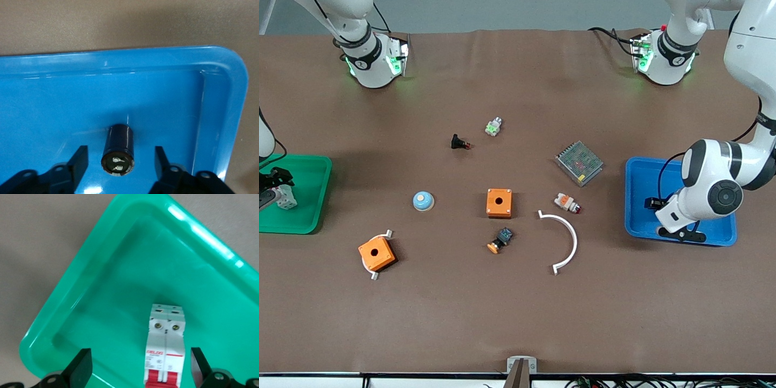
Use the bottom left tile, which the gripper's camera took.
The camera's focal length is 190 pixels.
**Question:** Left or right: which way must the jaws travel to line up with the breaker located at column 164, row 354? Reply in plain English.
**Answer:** Right for the breaker located at column 164, row 354.

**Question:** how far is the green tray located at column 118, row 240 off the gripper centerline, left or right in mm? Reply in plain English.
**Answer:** Around 27 millimetres to the left.

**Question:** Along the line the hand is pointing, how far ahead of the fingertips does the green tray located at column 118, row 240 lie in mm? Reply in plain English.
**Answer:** Around 53 millimetres to go.

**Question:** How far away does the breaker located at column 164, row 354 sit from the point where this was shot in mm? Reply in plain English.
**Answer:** I'd estimate 165 millimetres.

